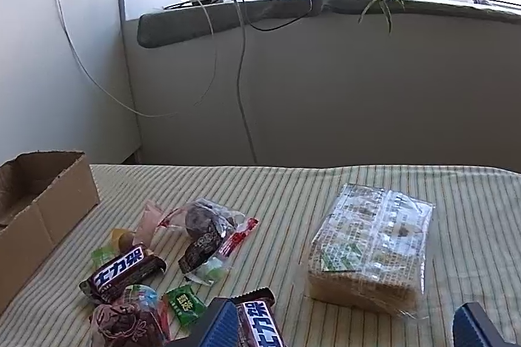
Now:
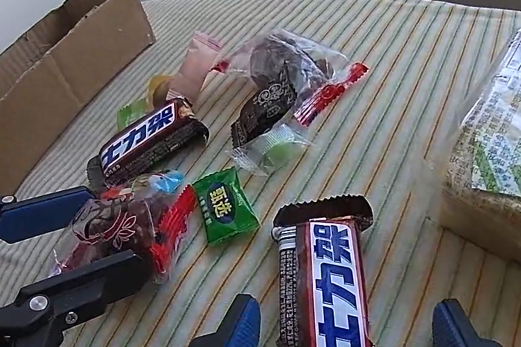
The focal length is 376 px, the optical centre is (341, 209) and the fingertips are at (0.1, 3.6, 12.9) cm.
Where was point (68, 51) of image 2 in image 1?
[47, 203]
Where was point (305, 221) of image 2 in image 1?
[239, 302]
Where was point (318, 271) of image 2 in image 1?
[252, 321]
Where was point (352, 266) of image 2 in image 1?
[269, 317]
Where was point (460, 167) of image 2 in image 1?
[314, 261]
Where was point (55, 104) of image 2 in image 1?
[38, 242]
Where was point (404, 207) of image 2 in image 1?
[290, 292]
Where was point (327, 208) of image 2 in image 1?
[249, 297]
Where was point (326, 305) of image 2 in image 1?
[260, 333]
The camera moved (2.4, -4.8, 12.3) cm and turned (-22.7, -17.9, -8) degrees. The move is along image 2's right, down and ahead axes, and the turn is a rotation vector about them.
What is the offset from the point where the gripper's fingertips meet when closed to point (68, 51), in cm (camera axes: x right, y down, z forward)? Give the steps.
In image 1: (47, 203)
Lens distortion: large, but it has little effect on this depth
With the camera's turn undone = (47, 203) rotated by (22.7, 17.9, 8) degrees = (198, 27)
Shift in x = 198 − 68 = 130 px
Pixels from centre = 198 − 341 = -143 px
Depth = (focal length × move right − pixels from centre × move ahead) / shift = (376 × 2.4 − (-143) × 12.3) / 130 = (902.4 − (-1758.9)) / 130 = 2661.3 / 130 = 20.5 cm
Right of the camera ≈ -20.3 cm
Down from the camera ≈ -11.8 cm
From the fingertips = (right, down, depth) − fingertips = (-20.3, -11.8, 20.5) − (0.1, 3.6, 12.9) = (-20.4, -15.4, 7.6) cm
Would the fingertips close on that exact spot? no
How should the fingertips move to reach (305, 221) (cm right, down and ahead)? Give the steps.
In image 1: (239, 302)
Lens distortion: too large to triangulate
Depth ≈ 14.2 cm
Right of the camera = (x − centre x) × depth / focal length = (305 − 341) × 14.2 / 376 = -1.4 cm
Down from the camera = (y − centre y) × depth / focal length = (221 − 209) × 14.2 / 376 = 0.5 cm
From the fingertips = (right, down, depth) − fingertips = (-1.4, 0.5, 14.2) − (0.1, 3.6, 12.9) = (-1.5, -3.1, 1.3) cm
Would the fingertips close on that exact spot? no
